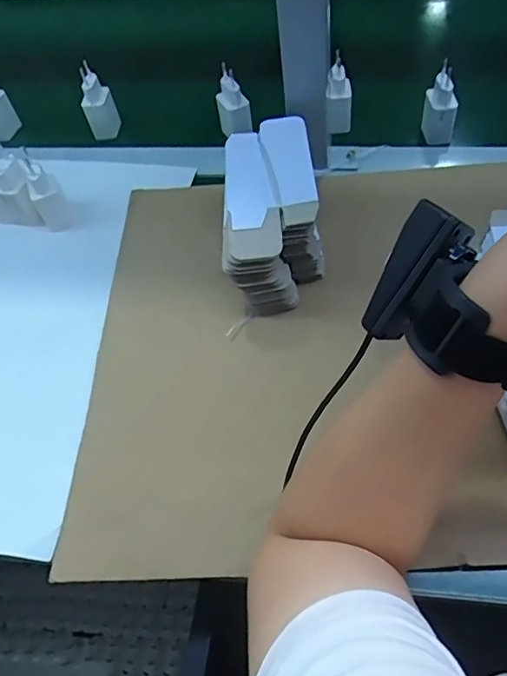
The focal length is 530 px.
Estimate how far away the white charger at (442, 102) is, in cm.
58.5
